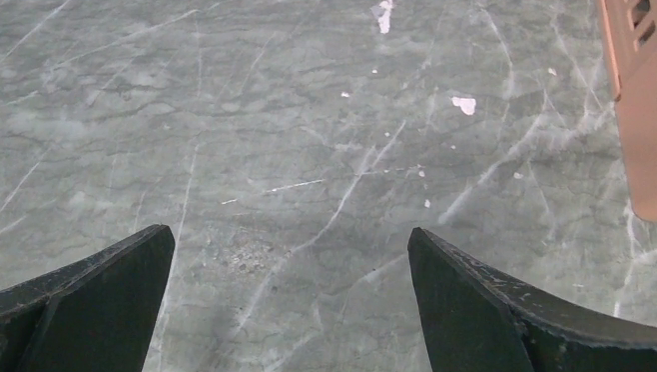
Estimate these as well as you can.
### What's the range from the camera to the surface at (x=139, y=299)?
approximately 12.3 centimetres

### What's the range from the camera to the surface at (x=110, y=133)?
approximately 22.9 centimetres

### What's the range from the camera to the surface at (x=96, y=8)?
approximately 27.2 centimetres

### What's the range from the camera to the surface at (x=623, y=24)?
approximately 23.0 centimetres

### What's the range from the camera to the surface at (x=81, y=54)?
approximately 25.5 centimetres

